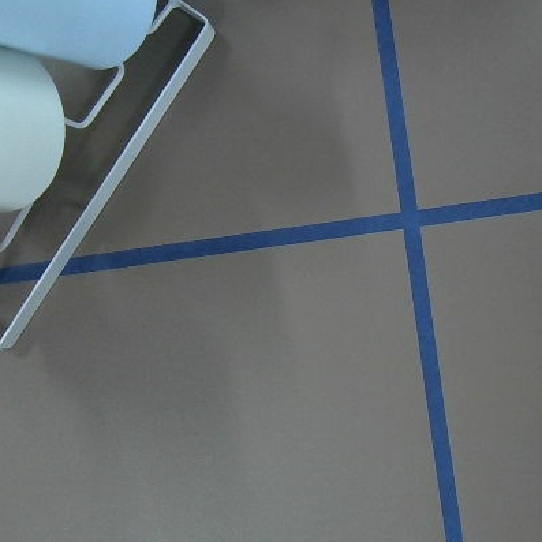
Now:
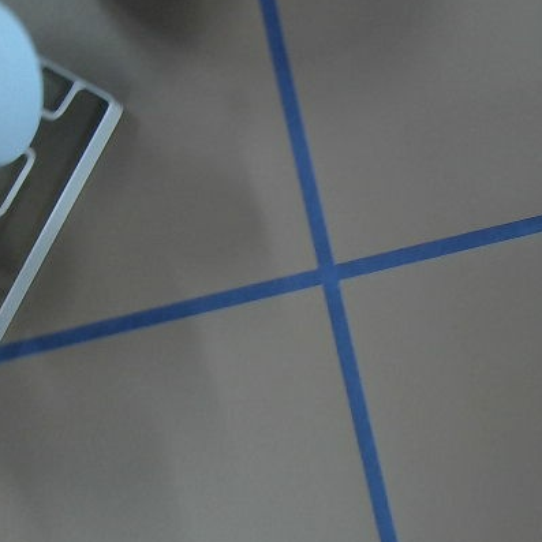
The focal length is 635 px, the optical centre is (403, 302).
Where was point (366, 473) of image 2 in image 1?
[429, 421]
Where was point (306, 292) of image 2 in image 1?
[387, 235]
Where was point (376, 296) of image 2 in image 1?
[455, 246]
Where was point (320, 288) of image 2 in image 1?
[401, 232]
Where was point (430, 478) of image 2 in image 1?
[493, 433]
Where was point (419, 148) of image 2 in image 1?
[514, 100]
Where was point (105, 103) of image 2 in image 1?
[200, 23]
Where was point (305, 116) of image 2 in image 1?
[401, 56]
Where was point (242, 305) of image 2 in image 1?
[320, 241]
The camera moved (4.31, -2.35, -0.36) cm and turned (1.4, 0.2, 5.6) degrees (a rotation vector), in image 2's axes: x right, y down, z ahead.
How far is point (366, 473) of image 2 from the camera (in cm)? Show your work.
Same point in image 1: (429, 421)
Lens distortion: small
Without the rotation = (429, 421) rotated by (-1.4, -0.2, -5.6) degrees = (439, 434)
Shift in x = 439 - 366 = 73 px
Pixels from centre = 439 - 403 = 36 px
Depth = (focal length · move right - pixels from centre · move ahead) / shift = (635 · 4.31 - 36 · (-0.36)) / 73 = (2736.85 - (-12.96)) / 73 = 2749.81 / 73 = 37.7 cm
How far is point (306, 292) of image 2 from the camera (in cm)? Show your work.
Same point in image 1: (387, 235)
Lens distortion: small
Without the rotation = (387, 235) rotated by (-1.4, -0.2, -5.6) degrees = (379, 253)
Shift in x = 379 - 306 = 73 px
Pixels from centre = 379 - 403 = -24 px
Depth = (focal length · move right - pixels from centre · move ahead) / shift = (635 · 4.31 - (-24) · (-0.36)) / 73 = (2736.85 - 8.64) / 73 = 2728.21 / 73 = 37.4 cm
